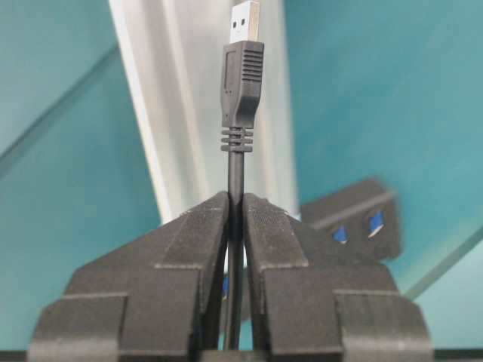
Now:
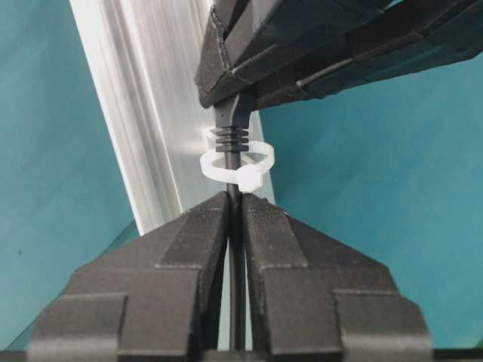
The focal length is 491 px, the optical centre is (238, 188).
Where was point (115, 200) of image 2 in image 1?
[97, 22]
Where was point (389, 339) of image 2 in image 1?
on the gripper
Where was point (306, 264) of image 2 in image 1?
on the gripper
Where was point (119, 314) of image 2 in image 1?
on the gripper
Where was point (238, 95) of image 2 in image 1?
moved
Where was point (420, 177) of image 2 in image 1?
[443, 38]
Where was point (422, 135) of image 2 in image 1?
out of view
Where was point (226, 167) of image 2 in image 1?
moved
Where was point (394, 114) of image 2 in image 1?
out of view
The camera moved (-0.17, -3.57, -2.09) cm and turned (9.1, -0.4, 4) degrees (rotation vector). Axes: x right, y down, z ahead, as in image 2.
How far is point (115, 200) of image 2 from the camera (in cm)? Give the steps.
In image 1: (97, 22)
Lens distortion: small
Without the rotation = (97, 22) rotated by (-9.1, 0.4, -4) degrees = (98, 115)
Disparity in y = 115 − 200 = -85 px
Pixels from centre = 115 − 188 = -73 px
Depth = (focal length × move down − pixels from centre × move ahead) / disparity = (491 × (-3.57) − (-73) × (-2.09)) / (-85) = (-1752.87 − 152.57) / (-85) = -1905.44 / (-85) = 22.4 cm
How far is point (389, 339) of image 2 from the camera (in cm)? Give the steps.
In image 1: it moves with the camera, so can't triangulate
Depth by eye ≈ 7.8 cm
